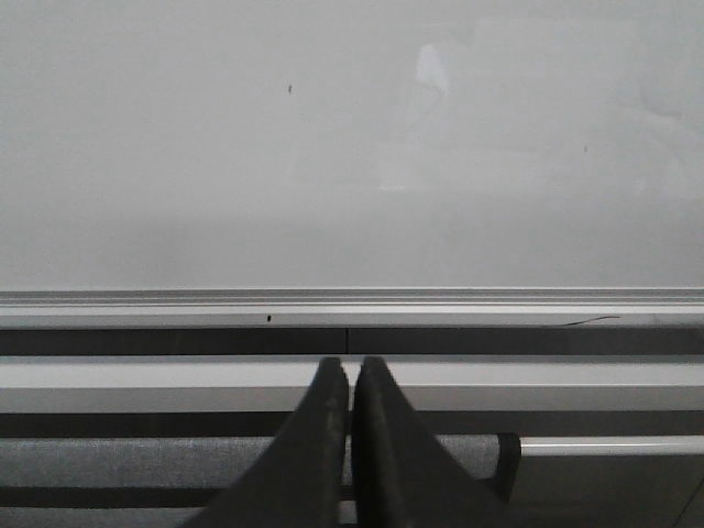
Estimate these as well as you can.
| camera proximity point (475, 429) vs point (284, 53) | Point (284, 53). |
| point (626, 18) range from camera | 6.3 inches. |
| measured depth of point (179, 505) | 11.5 inches. |
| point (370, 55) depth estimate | 6.5 inches. |
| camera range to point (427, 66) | 6.6 inches. |
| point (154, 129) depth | 7.0 inches. |
